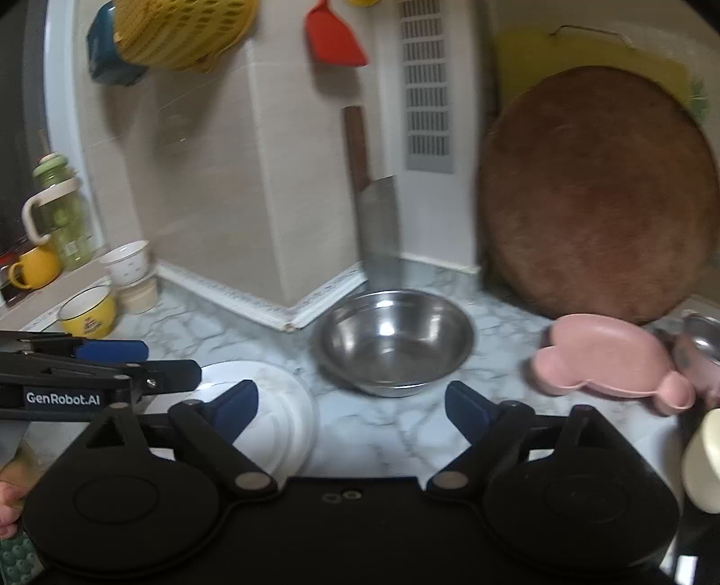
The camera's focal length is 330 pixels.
| depth to the cleaver @ [376, 221] | 48.0 centimetres |
| dist the pink shaped dish @ [608, 356] to the cleaver @ [376, 221] | 39.5 centimetres |
| less depth (point [119, 96] vs point [329, 414]) | Point [329, 414] |
| camera-to-pink shaped dish @ [608, 356] distance | 36.9 centimetres |
| shallower of point [236, 561] and point [605, 363] | Point [236, 561] |
| farther of point [460, 294] and point [423, 309] | Point [460, 294] |
| viewer distance to point [165, 295] | 63.3 centimetres |
| point [329, 414] distance from point [165, 295] | 48.5 centimetres |
